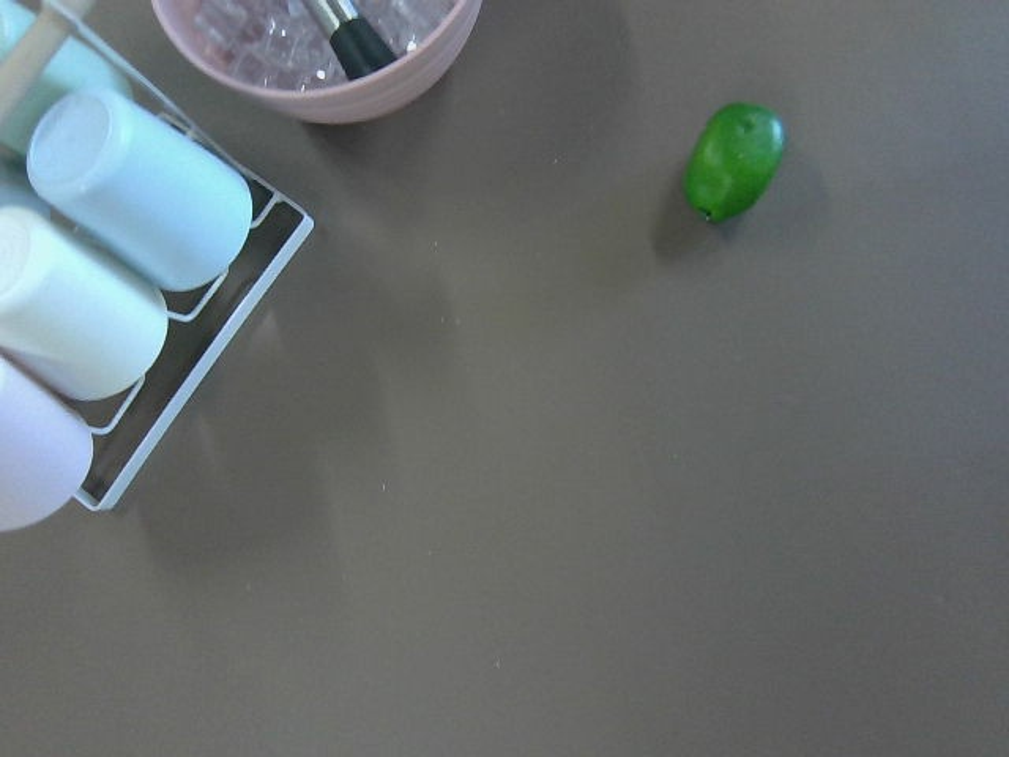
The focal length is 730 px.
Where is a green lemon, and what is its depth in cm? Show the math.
Pixel: (741, 145)
Edge pixels: (706, 217), (761, 106)
Span in the image = √((761 − 706)² + (217 − 106)²) = 124 px
Real span ≈ 6.9 cm
Distance = focal length × real span / span in the image = 730 × 6.9 / 124 = 40.6 cm
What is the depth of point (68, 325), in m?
0.347
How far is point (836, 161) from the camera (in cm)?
44.9
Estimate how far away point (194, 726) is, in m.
0.445
